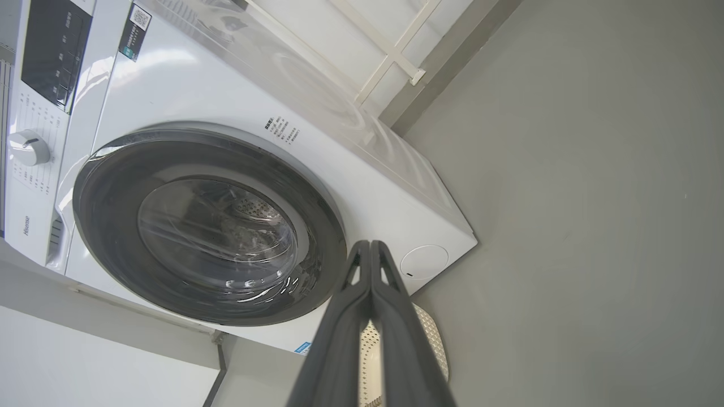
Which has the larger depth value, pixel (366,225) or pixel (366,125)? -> Pixel (366,125)
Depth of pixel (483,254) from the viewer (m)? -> About 0.572 meters
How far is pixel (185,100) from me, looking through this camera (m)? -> About 0.378 meters
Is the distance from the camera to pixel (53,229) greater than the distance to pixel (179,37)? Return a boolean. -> True
